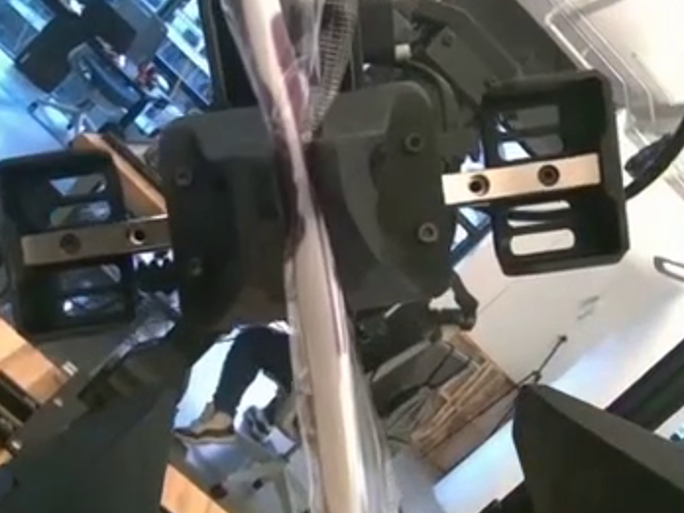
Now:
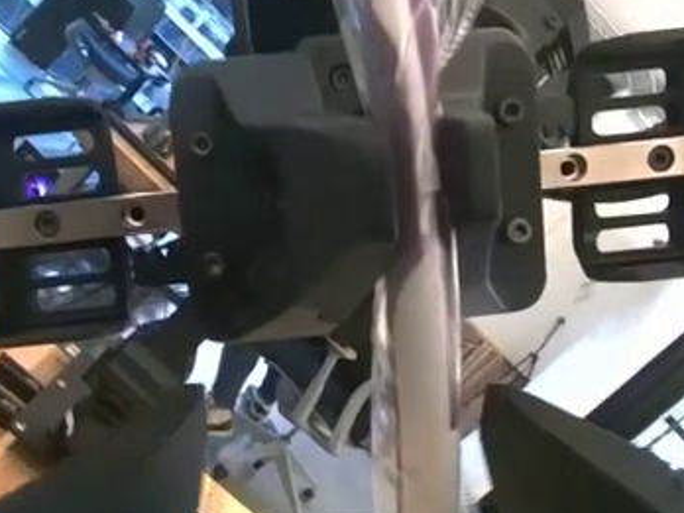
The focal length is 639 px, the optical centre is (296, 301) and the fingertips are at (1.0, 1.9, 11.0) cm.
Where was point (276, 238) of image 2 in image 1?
[234, 245]
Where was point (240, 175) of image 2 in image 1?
[211, 198]
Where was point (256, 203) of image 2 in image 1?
[221, 218]
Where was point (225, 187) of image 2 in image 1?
[201, 208]
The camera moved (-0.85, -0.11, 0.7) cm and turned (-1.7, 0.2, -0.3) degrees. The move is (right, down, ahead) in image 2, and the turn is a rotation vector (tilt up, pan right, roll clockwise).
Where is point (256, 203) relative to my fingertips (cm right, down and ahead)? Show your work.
Match in image 1: (221, 218)
Lens distortion: small
Corrected for the turn = (221, 218) rotated by (1.7, -0.2, 0.3) degrees = (219, 198)
Parallax in x = 219 - 256 = -37 px
Pixels from centre = 219 - 296 = -77 px
Depth = (focal length × move right - pixels from centre × move ahead) / parallax = (639 × (-0.85) - (-77) × 0.7) / (-37) = (-543.15 - (-53.9)) / (-37) = -489.25 / (-37) = 13.2 cm
Right of the camera = (x - centre x) × depth / focal length = (256 - 296) × 13.2 / 639 = -0.8 cm
Down from the camera = (y - centre y) × depth / focal length = (203 - 301) × 13.2 / 639 = -2.0 cm
From the fingertips = (right, down, depth) - fingertips = (-0.8, -2.0, 13.2) - (1.0, 1.9, 11.0) = (-1.8, -3.9, 2.2) cm
Is that point where the fingertips would close? no
